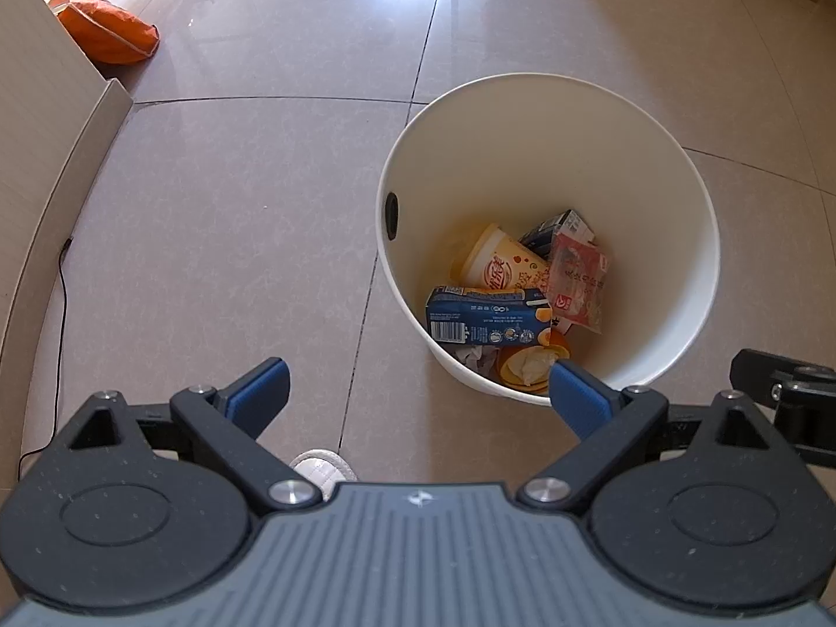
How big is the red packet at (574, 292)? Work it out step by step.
Real span ≈ 7.3 cm
Opposite edges: (571, 321), (581, 243)
Span in the image = √((581 − 571)² + (321 − 243)²) = 79 px
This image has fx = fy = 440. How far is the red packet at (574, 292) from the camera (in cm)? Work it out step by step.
Depth = focal length × real span / span in the image = 440 × 7.3 / 79 = 40.7 cm
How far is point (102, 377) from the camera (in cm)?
46.3
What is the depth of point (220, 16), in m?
0.708
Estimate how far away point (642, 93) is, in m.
0.623
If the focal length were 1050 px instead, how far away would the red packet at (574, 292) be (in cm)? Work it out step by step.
Depth = focal length × real span / span in the image = 1050 × 7.3 / 79 = 97.0 cm
